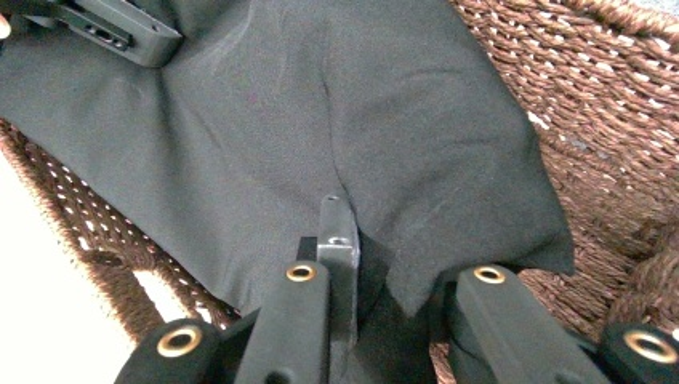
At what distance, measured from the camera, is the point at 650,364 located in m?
0.050

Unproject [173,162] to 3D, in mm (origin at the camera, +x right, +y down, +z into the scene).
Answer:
(-82, -15, 172)

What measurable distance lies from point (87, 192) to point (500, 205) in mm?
269

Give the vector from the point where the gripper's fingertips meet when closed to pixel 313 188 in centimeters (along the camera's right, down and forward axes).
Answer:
(-1.9, -0.8, 2.1)

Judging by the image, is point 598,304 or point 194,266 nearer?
point 194,266

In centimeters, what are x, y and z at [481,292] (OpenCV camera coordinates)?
(2.6, 1.9, 6.4)

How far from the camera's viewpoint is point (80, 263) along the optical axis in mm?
183

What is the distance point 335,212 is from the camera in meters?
0.095

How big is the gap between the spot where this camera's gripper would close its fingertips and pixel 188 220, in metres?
0.102

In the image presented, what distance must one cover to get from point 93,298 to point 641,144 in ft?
1.016

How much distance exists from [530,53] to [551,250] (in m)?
0.173

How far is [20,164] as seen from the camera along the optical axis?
0.717 feet

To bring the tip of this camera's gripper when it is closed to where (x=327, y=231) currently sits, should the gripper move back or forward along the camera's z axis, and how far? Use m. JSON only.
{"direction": "back", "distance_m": 0.027}

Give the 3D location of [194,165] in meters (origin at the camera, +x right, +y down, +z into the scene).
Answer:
(-0.071, -0.013, 0.172)

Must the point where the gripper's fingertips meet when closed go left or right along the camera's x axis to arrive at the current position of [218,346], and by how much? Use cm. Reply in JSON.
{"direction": "left", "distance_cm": 2.9}

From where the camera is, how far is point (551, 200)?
0.079m

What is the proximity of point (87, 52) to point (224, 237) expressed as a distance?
11.1 centimetres

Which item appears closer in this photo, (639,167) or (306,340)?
(306,340)

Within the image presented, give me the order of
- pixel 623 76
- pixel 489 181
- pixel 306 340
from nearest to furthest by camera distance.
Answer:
pixel 306 340, pixel 489 181, pixel 623 76

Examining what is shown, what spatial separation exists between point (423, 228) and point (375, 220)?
0.013 metres

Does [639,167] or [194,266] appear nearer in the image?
[194,266]

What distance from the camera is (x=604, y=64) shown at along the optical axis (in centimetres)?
17.6

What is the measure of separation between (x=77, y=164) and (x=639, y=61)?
27.4cm

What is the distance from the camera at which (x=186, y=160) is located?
17.3 centimetres

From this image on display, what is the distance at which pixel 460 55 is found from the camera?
0.089 m

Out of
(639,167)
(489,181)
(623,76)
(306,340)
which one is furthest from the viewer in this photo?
(639,167)

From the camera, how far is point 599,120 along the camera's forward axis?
0.685ft
